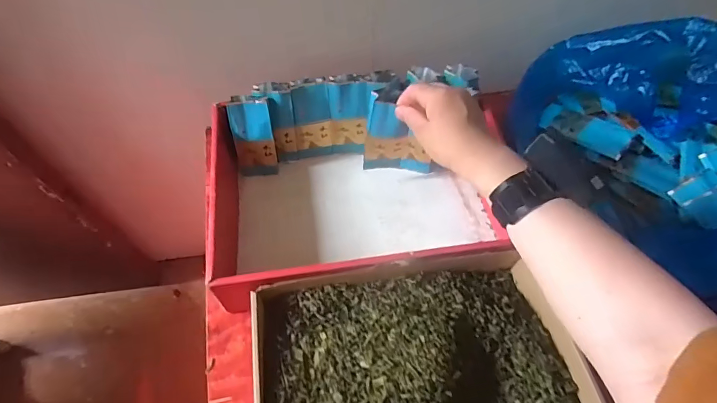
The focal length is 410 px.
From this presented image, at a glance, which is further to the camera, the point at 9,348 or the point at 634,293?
the point at 9,348

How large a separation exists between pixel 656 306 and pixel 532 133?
1.146ft

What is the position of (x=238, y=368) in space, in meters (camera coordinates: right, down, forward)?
(-0.142, 0.198, 0.488)

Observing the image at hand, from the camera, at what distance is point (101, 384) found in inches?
43.84

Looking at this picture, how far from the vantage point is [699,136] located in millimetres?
606

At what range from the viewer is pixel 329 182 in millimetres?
621

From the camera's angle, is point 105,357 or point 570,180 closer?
point 570,180

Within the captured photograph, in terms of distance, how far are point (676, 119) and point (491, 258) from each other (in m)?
0.339

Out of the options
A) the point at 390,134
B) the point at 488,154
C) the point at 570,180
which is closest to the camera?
the point at 570,180

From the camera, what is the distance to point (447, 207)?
60.0 cm

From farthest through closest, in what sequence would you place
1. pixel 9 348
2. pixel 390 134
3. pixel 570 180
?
pixel 9 348 → pixel 390 134 → pixel 570 180

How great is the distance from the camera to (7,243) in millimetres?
1242

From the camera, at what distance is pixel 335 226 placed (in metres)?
0.594

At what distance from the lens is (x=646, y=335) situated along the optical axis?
1.019 ft

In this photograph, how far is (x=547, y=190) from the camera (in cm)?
37.1

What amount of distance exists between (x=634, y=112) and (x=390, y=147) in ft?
1.156

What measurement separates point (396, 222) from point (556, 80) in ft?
1.072

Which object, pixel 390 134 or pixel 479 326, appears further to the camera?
pixel 390 134

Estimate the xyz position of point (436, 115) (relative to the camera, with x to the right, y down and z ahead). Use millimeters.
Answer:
(82, -91, 434)

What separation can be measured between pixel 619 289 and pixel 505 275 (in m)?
0.205

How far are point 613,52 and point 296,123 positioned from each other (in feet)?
1.436

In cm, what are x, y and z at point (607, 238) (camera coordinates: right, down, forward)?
(20.4, 3.0, 34.6)

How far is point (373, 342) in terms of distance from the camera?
0.430 m
